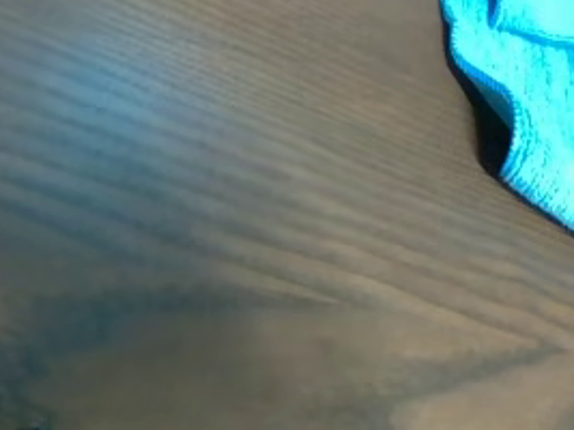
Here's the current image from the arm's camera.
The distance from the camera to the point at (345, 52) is 11 inches.
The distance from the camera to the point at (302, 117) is 10 inches.
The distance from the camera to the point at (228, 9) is 10 inches.
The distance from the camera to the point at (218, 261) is 9 inches.
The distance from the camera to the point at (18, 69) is 8 inches.
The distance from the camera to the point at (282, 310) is 9 inches.
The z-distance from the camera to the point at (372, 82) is 11 inches.
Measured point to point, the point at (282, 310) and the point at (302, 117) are 3 inches apart.
